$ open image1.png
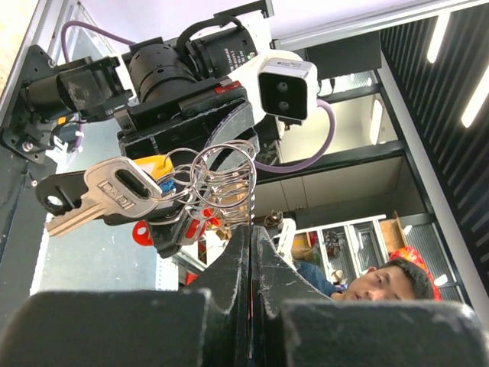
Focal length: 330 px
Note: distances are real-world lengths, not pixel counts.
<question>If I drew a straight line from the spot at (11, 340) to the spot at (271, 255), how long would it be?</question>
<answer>Roughly 2.9 inches</answer>
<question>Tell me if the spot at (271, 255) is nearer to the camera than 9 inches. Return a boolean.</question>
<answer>True</answer>
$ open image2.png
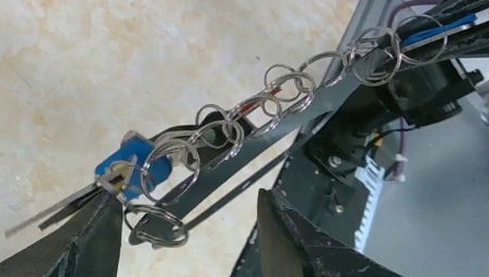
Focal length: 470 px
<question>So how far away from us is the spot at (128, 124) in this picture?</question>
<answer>Roughly 15.7 inches</answer>
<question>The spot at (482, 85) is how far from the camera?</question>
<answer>Roughly 33.8 inches</answer>
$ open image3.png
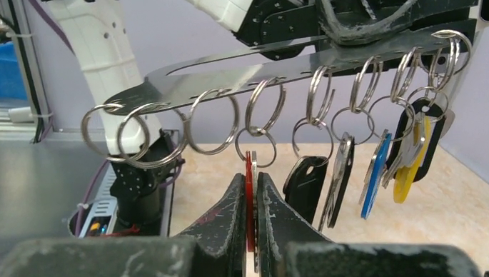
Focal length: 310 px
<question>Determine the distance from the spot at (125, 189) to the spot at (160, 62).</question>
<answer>Roughly 13.7 inches</answer>
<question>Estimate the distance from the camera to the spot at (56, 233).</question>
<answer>Roughly 18.7 inches</answer>
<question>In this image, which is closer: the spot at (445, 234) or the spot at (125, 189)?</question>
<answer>The spot at (125, 189)</answer>
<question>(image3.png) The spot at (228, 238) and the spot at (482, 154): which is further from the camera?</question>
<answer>The spot at (482, 154)</answer>
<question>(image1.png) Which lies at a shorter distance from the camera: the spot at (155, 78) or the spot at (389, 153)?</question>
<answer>The spot at (155, 78)</answer>
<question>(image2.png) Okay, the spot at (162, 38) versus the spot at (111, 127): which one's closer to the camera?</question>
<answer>The spot at (111, 127)</answer>
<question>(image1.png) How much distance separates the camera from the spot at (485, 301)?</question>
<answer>Roughly 127.8 inches</answer>
